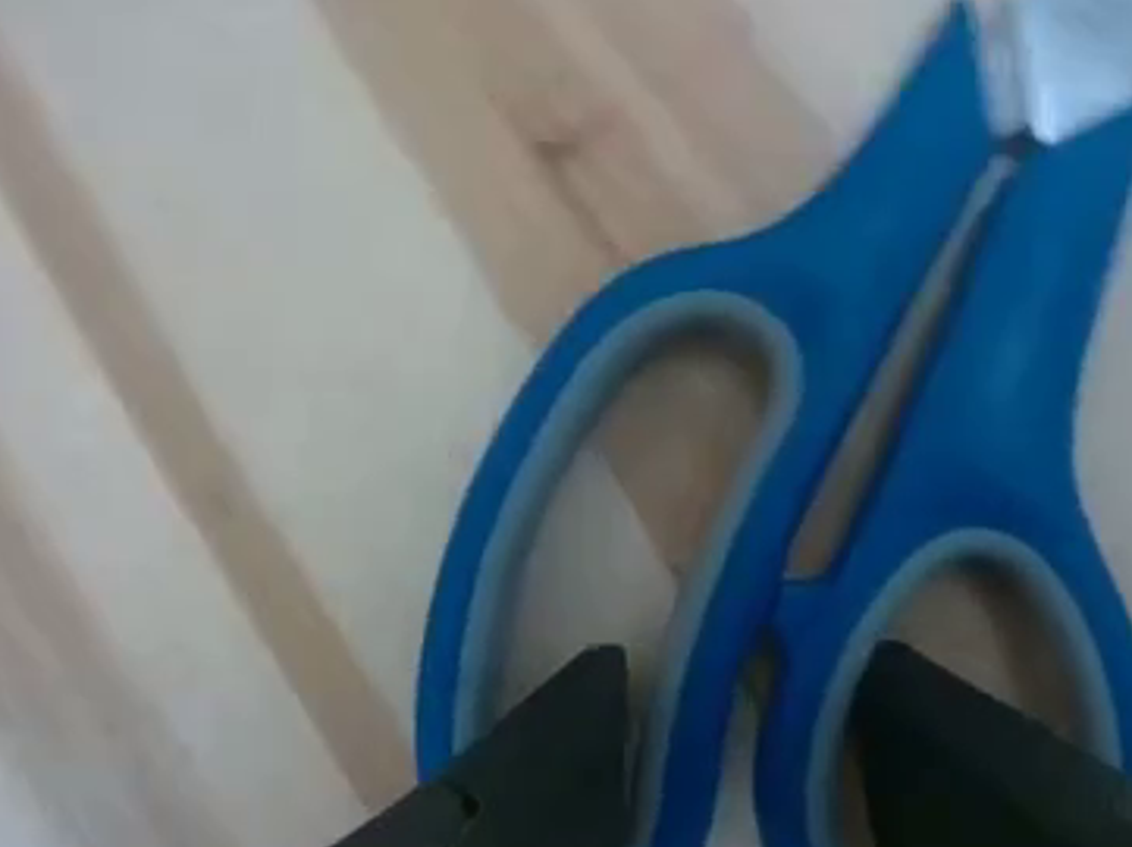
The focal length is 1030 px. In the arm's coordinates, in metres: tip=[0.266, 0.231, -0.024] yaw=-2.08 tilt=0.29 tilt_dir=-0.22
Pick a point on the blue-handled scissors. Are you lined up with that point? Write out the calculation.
Blue-handled scissors: pixel (854, 538)
Where the gripper would land: (750, 688)
Error right in the picture: about 0.009 m
Error up in the picture: about 0.018 m
Picture right, in the arm's axes = (cos(yaw), sin(yaw)) = (cos(-2.08), sin(-2.08)) = (-0.487, -0.873)
Picture up, in the arm's axes = (-sin(yaw), cos(yaw)) = (0.873, -0.487)
Move = error right * picture right + error up * picture up = 0.009 * (-0.487, -0.873) + 0.018 * (0.873, -0.487) = (0.011, -0.017) m
Target = tip + move = (0.266, 0.231) + (0.011, -0.017) = (0.277, 0.214) m
Distance to move = sqrt(0.011^2 + (-0.017)^2) = 0.02025 m
Lined up (within 0.02 m)? 0.02025 >= 0.02, so no
